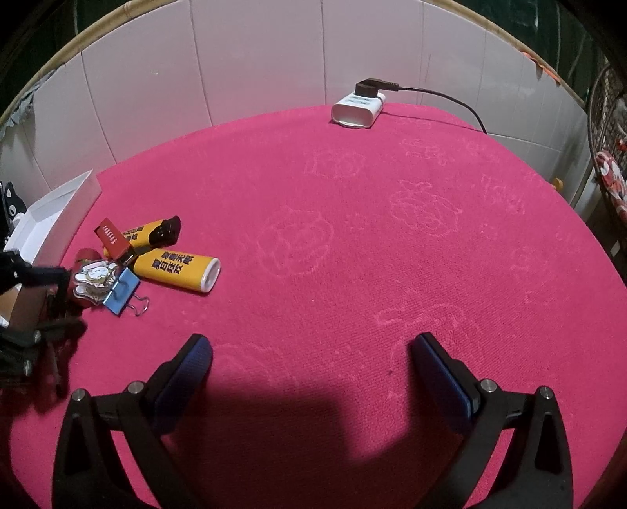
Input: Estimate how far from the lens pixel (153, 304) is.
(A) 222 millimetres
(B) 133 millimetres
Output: (B)
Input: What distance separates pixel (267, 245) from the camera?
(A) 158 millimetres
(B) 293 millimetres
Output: (A)
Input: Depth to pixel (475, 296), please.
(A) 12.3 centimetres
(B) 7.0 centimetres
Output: (A)
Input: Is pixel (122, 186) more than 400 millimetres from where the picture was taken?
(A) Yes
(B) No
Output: (B)
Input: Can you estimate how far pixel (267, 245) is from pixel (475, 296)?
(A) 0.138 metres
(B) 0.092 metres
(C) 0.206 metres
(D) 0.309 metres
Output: (A)
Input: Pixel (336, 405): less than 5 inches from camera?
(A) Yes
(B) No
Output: (A)
